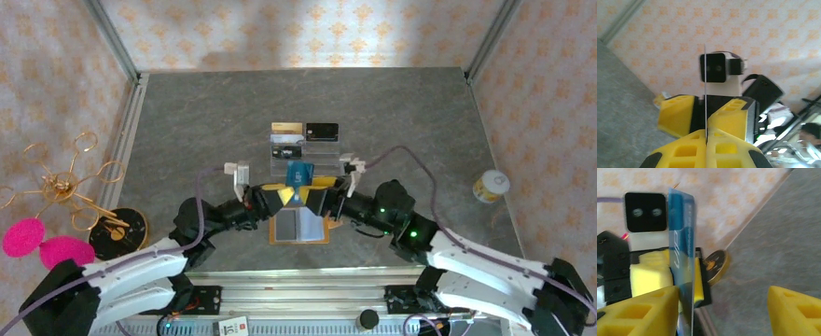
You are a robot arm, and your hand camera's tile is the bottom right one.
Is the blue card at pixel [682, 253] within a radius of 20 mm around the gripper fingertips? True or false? False
